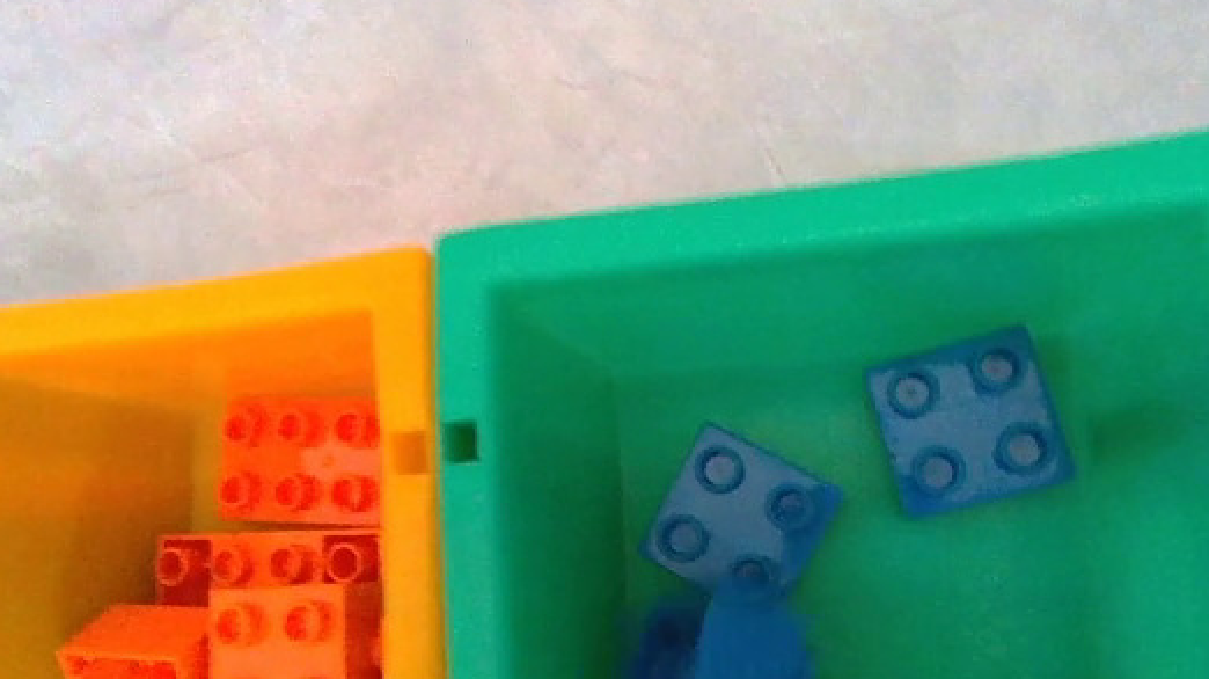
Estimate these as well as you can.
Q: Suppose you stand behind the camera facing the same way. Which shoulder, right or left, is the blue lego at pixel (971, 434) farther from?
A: left
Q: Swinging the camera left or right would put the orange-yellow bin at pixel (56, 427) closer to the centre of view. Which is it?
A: left
